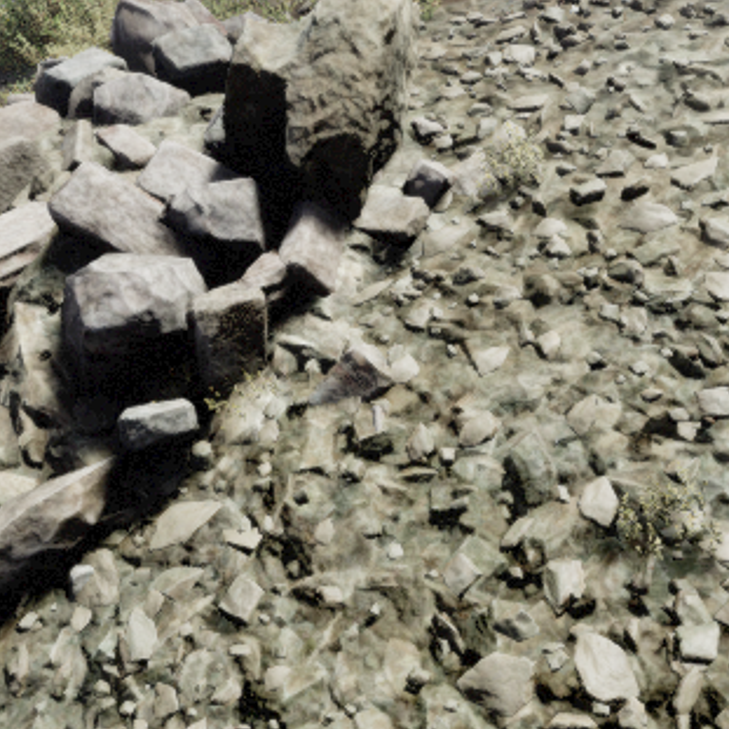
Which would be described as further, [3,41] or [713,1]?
[3,41]

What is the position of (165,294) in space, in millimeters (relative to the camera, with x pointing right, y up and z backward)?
(-834, 293, -3318)

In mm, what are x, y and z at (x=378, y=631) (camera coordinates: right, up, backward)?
(58, -934, -2576)

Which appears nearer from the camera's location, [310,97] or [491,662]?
[491,662]

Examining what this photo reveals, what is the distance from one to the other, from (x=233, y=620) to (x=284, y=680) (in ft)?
1.08

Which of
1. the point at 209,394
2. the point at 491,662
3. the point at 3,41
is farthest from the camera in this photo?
the point at 3,41

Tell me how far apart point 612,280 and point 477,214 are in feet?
2.79

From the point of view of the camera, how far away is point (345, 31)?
11.6 ft

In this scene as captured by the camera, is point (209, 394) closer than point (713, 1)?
Yes

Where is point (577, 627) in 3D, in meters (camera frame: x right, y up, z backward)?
(0.69, -0.85, -2.32)

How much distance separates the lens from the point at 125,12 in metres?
5.14

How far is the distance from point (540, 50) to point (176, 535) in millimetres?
3419

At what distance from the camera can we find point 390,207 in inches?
149

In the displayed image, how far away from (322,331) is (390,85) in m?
1.28

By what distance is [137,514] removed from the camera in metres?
3.28

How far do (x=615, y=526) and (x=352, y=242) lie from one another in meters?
1.95

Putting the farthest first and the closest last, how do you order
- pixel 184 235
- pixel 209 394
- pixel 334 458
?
1. pixel 184 235
2. pixel 209 394
3. pixel 334 458

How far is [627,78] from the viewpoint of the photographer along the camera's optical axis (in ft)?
13.1

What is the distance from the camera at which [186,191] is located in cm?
360

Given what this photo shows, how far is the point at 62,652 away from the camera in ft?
9.87

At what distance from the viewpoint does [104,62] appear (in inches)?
200

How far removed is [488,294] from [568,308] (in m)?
0.38

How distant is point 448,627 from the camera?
2.45 m
